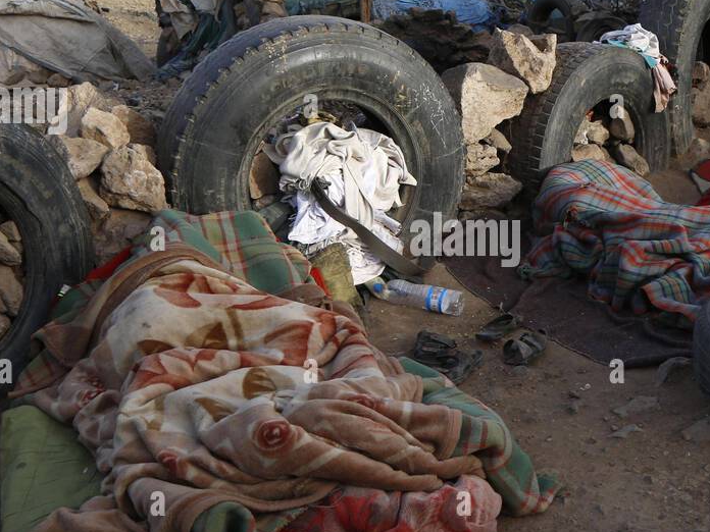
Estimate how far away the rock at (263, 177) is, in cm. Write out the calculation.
Opposite edges: (262, 153), (262, 202)
Actual size ≈ 26.7 cm
Size in pixels = 202 - 153 = 49 px
Focal length ≈ 1010 px
Distance = focal length × actual size / size in pixels = 1010 × 26.7 / 49 = 550.3 cm
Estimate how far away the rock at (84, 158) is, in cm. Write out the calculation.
Opposite edges: (57, 150), (111, 151)
Actual size ≈ 26.3 cm
Size in pixels = √((111 - 57)² + (151 - 150)²) = 54 px
Distance = focal length × actual size / size in pixels = 1010 × 26.3 / 54 = 491.9 cm
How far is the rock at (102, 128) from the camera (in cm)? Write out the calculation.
Opposite edges: (81, 118), (130, 139)
Actual size ≈ 27.4 cm
Size in pixels = √((130 - 81)² + (139 - 118)²) = 53 px
Distance = focal length × actual size / size in pixels = 1010 × 27.4 / 53 = 522.2 cm
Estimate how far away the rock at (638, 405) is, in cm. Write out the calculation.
Opposite edges: (612, 413), (658, 399)
Actual size ≈ 21.2 cm
Size in pixels = √((658 - 612)² + (413 - 399)²) = 48 px
Distance = focal length × actual size / size in pixels = 1010 × 21.2 / 48 = 446.1 cm
